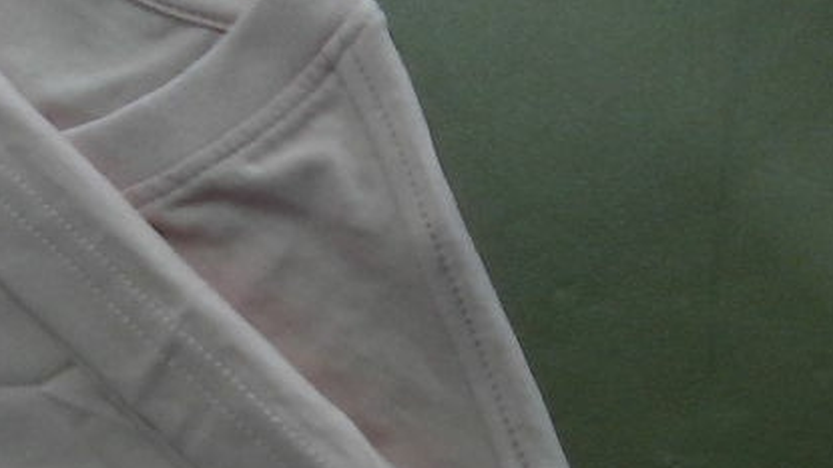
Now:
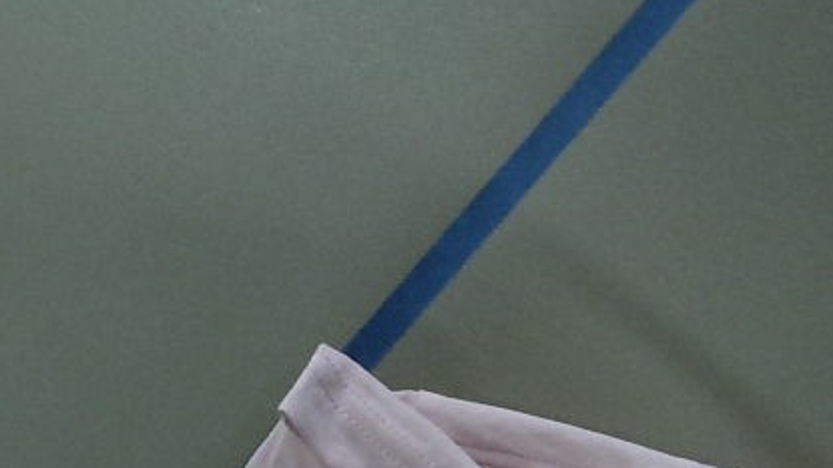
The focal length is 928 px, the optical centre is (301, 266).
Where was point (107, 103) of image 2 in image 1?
out of view
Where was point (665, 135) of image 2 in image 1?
out of view
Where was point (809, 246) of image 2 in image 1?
out of view
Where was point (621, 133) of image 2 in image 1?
out of view
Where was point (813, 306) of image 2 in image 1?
out of view
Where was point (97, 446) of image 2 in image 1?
out of view
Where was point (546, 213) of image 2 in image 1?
out of view
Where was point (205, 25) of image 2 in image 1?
out of view
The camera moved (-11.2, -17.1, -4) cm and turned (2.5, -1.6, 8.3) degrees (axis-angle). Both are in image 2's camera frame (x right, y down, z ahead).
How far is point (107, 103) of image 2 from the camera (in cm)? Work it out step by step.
Same point in image 1: out of view, so can't triangulate
Estimated depth: about 28.2 cm
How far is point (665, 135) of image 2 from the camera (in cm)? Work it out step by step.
Same point in image 1: out of view, so can't triangulate
Estimated depth: about 24.1 cm
